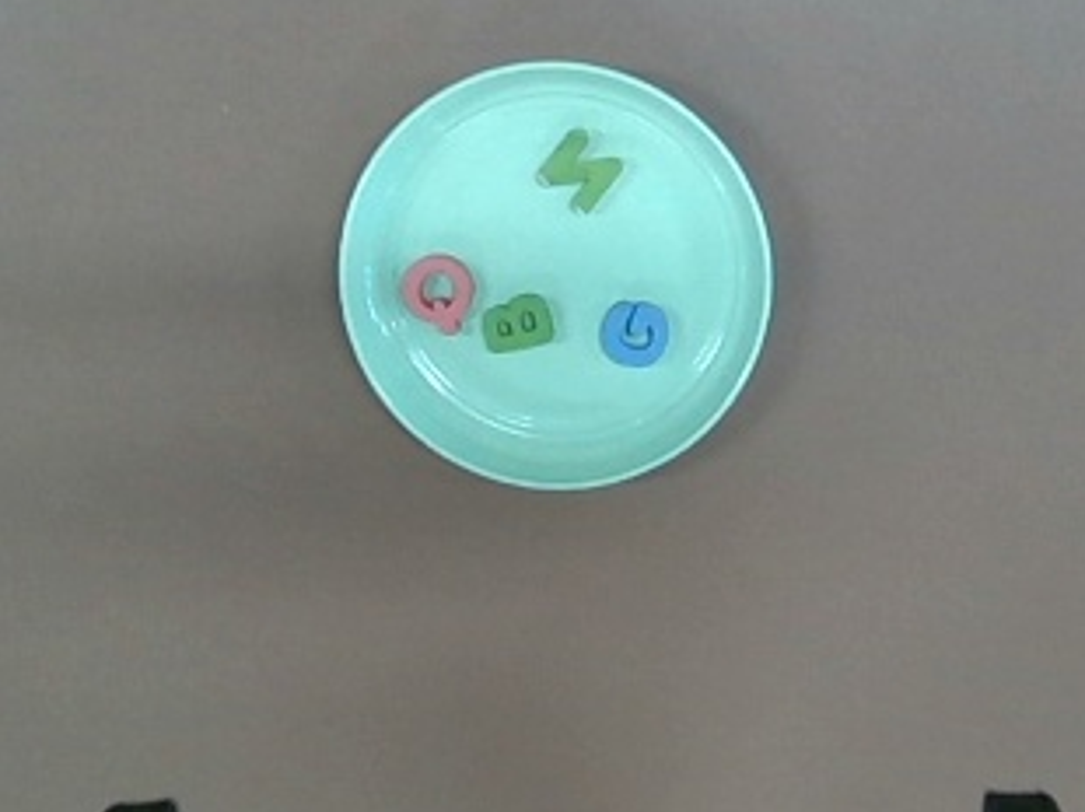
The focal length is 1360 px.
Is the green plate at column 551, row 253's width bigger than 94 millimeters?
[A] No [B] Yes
[B]
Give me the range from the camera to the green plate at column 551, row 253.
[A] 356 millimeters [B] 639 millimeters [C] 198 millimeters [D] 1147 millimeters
[B]
